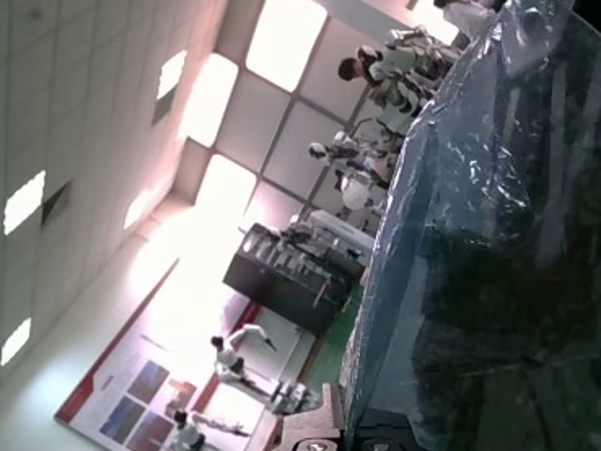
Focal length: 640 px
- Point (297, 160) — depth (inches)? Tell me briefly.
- Point (297, 160) has a depth from the camera of 361.0 inches.
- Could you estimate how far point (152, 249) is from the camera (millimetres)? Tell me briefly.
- The camera sees point (152, 249) at a depth of 9270 millimetres.
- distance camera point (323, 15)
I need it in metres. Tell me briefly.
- Along the camera's viewing axis, point (323, 15) is 8.074 metres out.
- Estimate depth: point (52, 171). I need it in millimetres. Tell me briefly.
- The range from the camera to point (52, 171) is 6449 millimetres.
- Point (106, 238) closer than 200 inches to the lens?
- no
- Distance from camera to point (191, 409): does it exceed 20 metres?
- no
